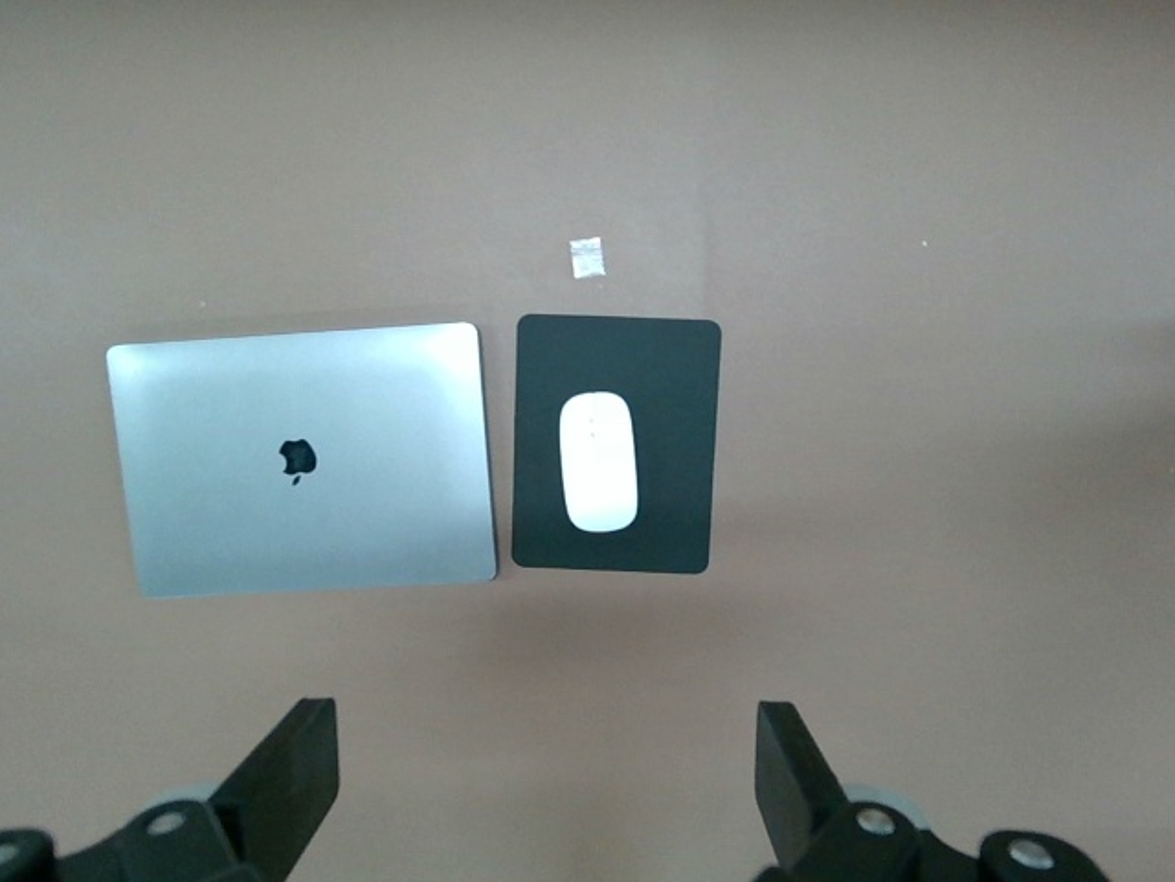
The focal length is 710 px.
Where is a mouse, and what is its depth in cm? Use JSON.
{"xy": [597, 451], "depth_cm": 56.1}
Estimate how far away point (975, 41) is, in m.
0.53
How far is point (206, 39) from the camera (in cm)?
54.9
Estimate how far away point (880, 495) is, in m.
0.58
